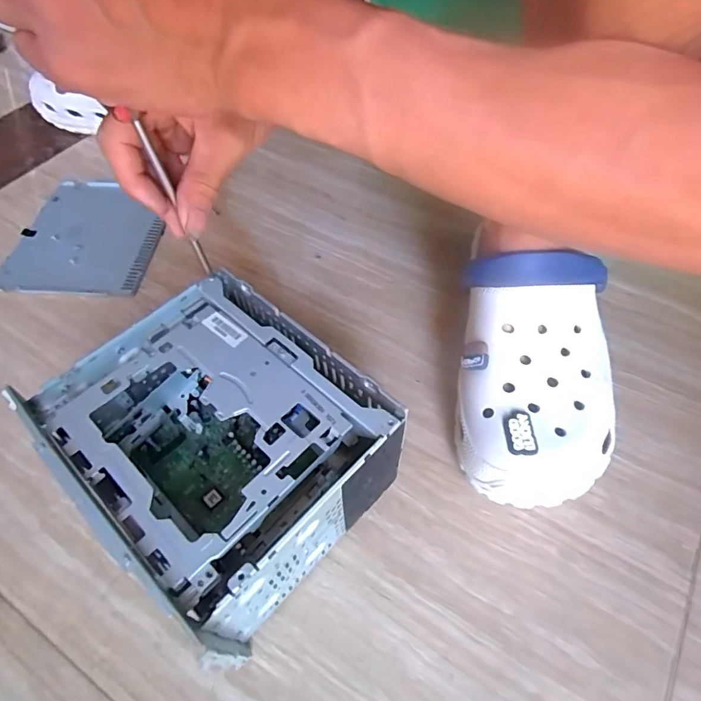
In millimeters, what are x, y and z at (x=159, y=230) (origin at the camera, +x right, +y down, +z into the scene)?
(-213, -134, 528)

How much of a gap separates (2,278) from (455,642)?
53.4 centimetres

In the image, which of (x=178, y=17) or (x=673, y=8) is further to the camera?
(x=178, y=17)

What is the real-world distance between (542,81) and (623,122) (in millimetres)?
30

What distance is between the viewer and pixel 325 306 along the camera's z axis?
46.3 cm

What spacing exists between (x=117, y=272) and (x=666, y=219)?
0.482m

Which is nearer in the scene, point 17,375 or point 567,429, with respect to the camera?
point 567,429

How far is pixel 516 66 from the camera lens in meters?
0.165

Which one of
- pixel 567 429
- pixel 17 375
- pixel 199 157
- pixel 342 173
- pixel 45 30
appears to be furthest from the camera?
pixel 342 173

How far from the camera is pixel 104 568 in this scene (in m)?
0.332

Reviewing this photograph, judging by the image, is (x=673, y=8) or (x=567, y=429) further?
(x=567, y=429)

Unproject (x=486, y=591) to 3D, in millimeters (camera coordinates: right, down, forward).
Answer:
(90, 161, 307)

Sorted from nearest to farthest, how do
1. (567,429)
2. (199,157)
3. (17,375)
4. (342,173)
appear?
(199,157)
(567,429)
(17,375)
(342,173)

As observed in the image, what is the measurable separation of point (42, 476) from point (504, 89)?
1.324 feet

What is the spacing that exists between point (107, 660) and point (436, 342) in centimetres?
33.2

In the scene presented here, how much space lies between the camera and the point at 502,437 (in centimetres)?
31.8

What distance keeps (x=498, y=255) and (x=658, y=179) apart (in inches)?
6.87

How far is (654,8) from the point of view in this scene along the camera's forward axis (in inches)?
6.09

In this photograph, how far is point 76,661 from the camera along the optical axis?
0.958 feet

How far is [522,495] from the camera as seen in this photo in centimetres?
31.6

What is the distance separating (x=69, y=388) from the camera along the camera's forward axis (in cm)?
30.6

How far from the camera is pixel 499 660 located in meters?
0.282

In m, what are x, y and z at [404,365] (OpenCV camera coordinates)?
(0.048, 0.014, 0.413)
